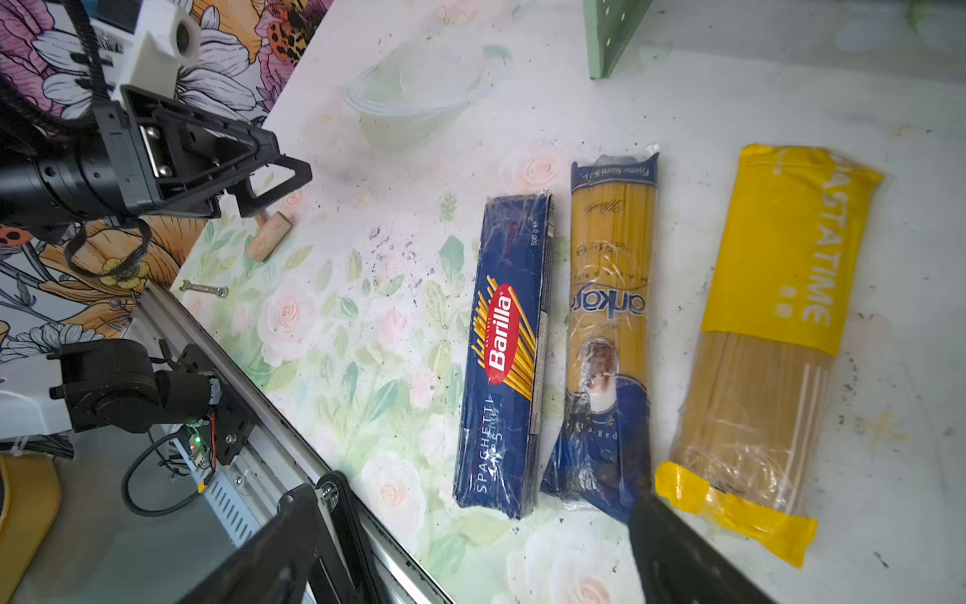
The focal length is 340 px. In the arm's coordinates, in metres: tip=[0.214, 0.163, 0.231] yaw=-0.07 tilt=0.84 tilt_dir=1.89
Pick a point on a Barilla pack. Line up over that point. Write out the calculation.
Barilla pack: pixel (498, 476)
Spot straight below the gripper: (564, 460)
Gap right in the image ≈ -0.050 m
Gap up in the image ≈ -0.013 m
Image right, in the arm's axes = (cos(yaw), sin(yaw)) = (cos(-0.07), sin(-0.07)) = (0.998, -0.070)
Image up, in the arm's axes = (-sin(yaw), cos(yaw)) = (0.070, 0.998)
Move = gap right · image right + gap up · image up = -0.050 · (0.998, -0.070) + (-0.013) · (0.070, 0.998) = (-0.051, -0.009) m
Goal = tip + move = (0.214, 0.163) + (-0.051, -0.009) = (0.163, 0.154) m
Length of the move = √((-0.051)² + (-0.009)²) = 0.052 m
Lined up already (within 0.02 m)? 0.052 ≥ 0.02, so no
